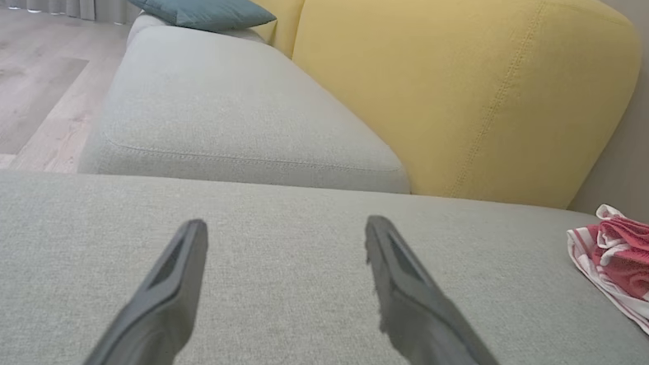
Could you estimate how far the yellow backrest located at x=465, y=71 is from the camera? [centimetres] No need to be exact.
~72 centimetres.

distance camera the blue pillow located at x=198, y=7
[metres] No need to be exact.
~1.55 metres.

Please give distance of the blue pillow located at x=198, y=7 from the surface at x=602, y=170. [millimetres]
~1426 millimetres.

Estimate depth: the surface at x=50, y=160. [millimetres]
~1074 millimetres.

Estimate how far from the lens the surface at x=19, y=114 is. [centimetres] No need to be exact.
~128 centimetres.

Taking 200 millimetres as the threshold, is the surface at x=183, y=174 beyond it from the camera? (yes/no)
Yes.

